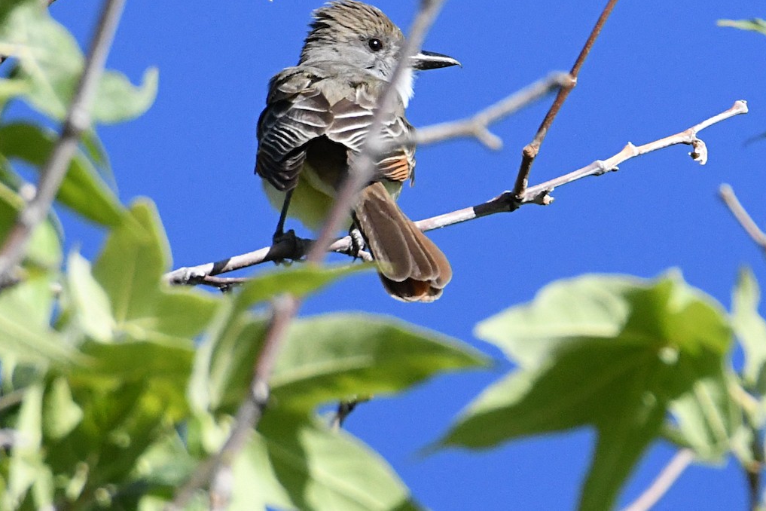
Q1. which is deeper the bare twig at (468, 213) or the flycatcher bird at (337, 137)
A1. Probably the flycatcher bird.

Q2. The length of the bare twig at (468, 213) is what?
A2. I'd guess 10.0 in.

